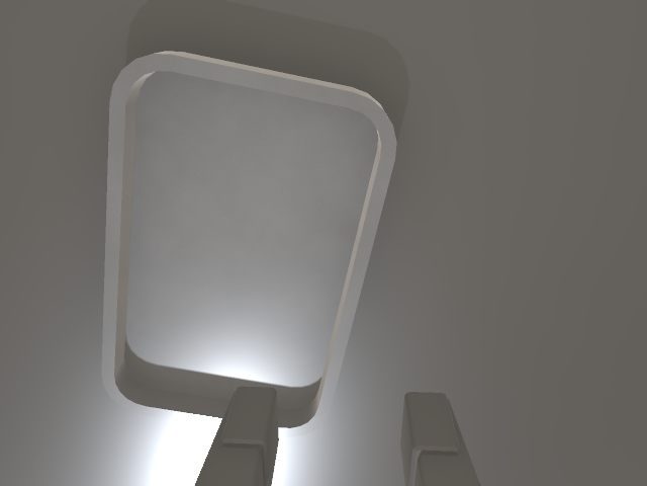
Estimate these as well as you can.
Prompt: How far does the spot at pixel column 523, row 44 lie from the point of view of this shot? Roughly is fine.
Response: 9 inches, roughly.

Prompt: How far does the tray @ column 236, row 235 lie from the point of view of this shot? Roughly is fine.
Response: 11 inches, roughly.

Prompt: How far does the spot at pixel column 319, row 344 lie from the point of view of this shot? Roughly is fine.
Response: 12 inches, roughly.

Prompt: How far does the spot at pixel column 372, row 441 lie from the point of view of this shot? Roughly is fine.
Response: 13 inches, roughly.

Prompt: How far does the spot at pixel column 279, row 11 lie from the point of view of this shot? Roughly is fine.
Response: 9 inches, roughly.

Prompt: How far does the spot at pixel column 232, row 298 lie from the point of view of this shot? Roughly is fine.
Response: 12 inches, roughly.

